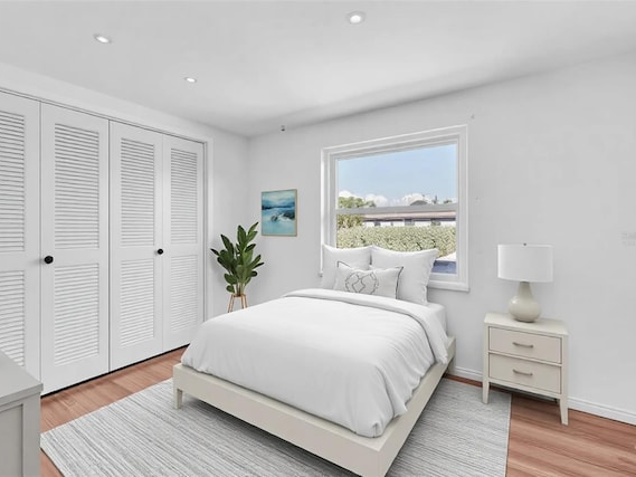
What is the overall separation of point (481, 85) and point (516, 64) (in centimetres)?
37

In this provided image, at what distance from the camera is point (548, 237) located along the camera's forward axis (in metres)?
2.68

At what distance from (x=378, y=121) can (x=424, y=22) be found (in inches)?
53.6

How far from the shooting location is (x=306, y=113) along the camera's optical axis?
11.7ft

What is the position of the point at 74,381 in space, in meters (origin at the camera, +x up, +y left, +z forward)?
(-1.15, 1.97, 2.81)

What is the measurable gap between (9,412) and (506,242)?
3063mm

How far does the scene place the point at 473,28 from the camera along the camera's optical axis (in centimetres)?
215

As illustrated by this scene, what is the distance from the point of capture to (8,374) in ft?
3.94

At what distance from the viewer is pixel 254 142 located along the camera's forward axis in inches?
173

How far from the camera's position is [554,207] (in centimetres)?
265

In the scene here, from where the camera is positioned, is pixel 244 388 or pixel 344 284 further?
pixel 344 284

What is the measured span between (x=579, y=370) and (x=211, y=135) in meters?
3.90

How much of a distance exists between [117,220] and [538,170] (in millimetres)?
3443

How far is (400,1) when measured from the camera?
1.91 metres

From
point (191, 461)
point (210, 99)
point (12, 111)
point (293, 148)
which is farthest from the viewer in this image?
point (293, 148)

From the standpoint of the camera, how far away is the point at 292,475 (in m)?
1.87

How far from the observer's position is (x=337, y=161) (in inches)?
153

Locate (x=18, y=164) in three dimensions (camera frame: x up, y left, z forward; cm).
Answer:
(53, 217, 249)

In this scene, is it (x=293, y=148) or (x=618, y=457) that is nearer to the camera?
(x=618, y=457)

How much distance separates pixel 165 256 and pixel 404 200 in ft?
7.90

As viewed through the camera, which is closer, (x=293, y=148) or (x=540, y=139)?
(x=540, y=139)

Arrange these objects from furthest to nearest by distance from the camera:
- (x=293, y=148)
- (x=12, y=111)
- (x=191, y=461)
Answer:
(x=293, y=148) > (x=12, y=111) > (x=191, y=461)

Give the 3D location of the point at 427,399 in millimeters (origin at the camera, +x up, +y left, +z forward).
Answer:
(-1018, -689, 2281)
